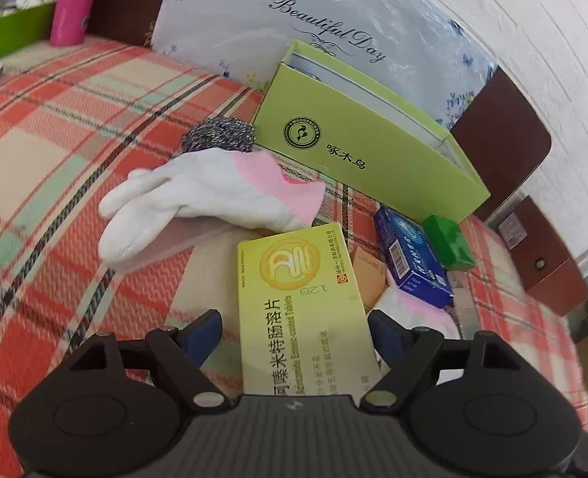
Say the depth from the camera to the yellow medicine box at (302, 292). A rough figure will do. 15cm
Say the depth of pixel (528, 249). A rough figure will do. 43cm
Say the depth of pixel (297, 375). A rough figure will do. 12cm
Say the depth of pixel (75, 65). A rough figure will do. 23cm
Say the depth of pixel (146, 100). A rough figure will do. 25cm
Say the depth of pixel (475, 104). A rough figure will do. 36cm
